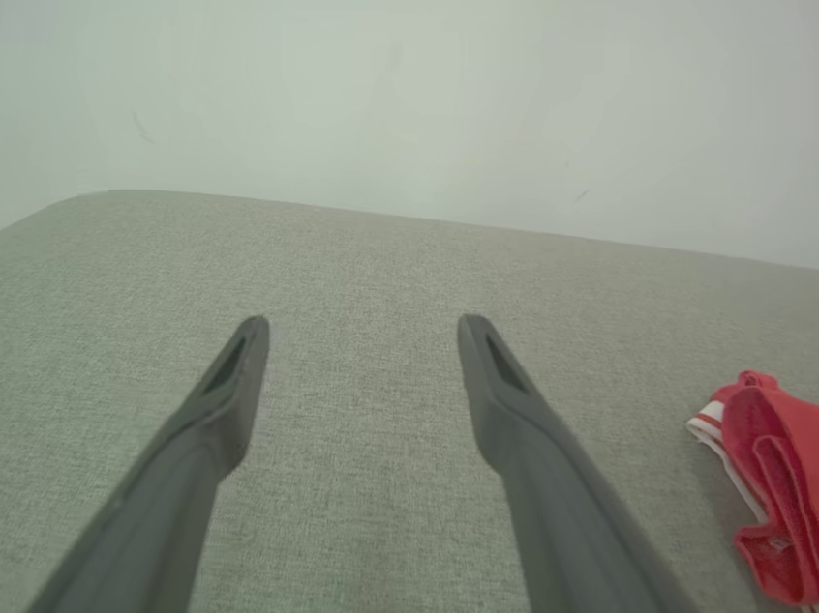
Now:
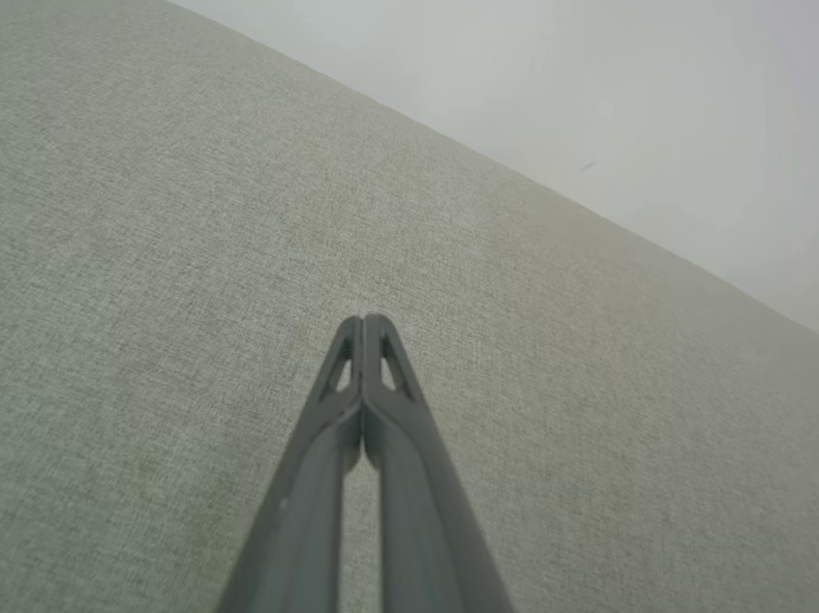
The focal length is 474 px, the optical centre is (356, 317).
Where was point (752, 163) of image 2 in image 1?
[741, 139]
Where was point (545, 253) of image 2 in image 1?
[547, 306]
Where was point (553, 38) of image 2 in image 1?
[501, 102]
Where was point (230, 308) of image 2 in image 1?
[261, 458]
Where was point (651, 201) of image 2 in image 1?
[655, 206]
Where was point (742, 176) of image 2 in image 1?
[735, 154]
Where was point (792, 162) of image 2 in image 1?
[780, 125]
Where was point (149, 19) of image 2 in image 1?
[153, 217]
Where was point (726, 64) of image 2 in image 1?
[672, 65]
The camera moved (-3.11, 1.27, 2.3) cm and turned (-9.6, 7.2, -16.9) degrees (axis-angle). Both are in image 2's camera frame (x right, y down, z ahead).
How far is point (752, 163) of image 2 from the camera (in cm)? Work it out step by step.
Match in image 1: (741, 139)
Lens distortion: too large to triangulate
Depth by eye: about 57.6 cm
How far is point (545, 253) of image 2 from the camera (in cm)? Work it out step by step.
Match in image 1: (547, 306)
Lens distortion: small
Corrected for the turn = (547, 306) rotated by (9.6, -7.2, 16.9) degrees = (489, 275)
Parallax in x = 489 - 545 = -56 px
Pixels from centre = 489 - 356 = 133 px
Depth = (focal length * move right - pixels from centre * move ahead) / parallax = (474 * (-3.11) - 133 * 2.3) / (-56) = (-1474.14 - 305.9) / (-56) = -1780.04 / (-56) = 31.8 cm
